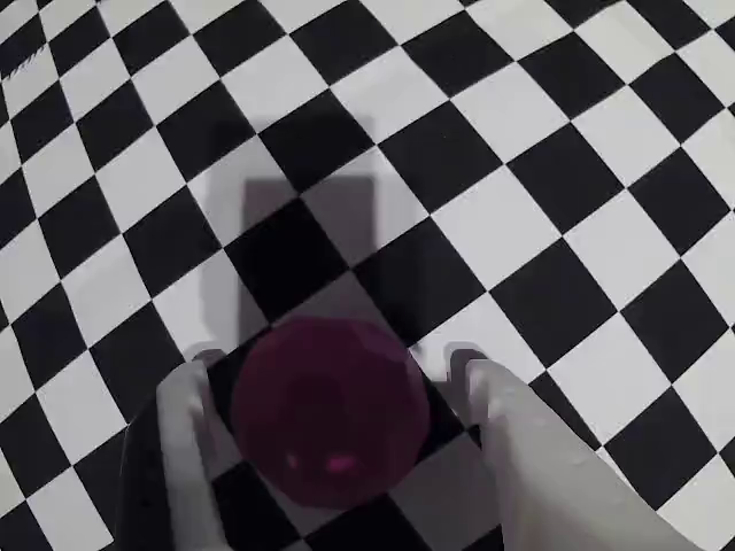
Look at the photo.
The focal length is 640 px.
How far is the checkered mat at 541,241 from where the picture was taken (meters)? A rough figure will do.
It's about 0.13 m away.
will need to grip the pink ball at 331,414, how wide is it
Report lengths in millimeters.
Roughly 32 mm.
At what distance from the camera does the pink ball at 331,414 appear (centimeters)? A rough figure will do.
Maybe 9 cm.
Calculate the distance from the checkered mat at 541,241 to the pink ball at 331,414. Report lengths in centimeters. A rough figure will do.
Best guess: 6 cm.
